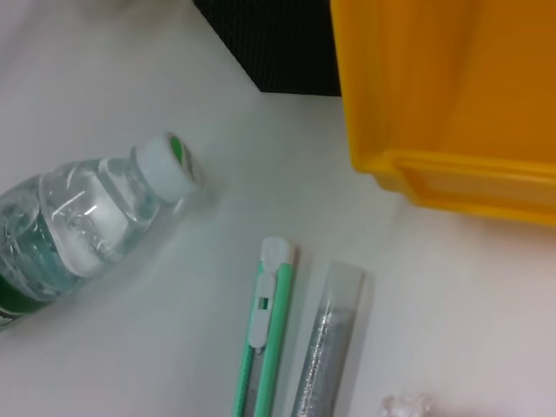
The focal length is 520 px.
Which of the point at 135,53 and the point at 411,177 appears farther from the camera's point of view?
the point at 135,53

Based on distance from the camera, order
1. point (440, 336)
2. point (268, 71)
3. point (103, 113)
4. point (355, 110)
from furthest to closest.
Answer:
point (103, 113) → point (268, 71) → point (440, 336) → point (355, 110)

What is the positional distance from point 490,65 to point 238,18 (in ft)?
0.37

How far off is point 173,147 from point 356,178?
87mm

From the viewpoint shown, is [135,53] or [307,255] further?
[135,53]

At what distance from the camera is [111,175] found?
0.810ft

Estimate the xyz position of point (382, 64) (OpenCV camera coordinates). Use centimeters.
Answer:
(3.1, -4.5, 16.3)

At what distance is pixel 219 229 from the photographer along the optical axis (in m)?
0.27

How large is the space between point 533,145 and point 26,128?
0.31 meters

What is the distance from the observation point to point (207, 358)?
244 millimetres

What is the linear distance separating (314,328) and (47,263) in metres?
0.13

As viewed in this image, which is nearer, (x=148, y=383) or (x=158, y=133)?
(x=148, y=383)

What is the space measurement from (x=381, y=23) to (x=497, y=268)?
0.11 metres

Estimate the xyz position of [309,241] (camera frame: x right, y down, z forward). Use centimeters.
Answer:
(1.2, 1.5, 24.5)

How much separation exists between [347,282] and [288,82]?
0.349 ft

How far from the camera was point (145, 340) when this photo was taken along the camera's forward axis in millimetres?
260

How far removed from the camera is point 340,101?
26.6cm

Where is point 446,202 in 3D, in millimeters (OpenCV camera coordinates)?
(59, -3, 193)

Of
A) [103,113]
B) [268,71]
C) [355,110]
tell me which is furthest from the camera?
[103,113]

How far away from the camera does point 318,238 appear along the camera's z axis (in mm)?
244

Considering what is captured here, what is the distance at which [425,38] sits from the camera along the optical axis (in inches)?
7.61

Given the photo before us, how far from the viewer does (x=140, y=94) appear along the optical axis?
1.058ft

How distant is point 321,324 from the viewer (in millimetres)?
222
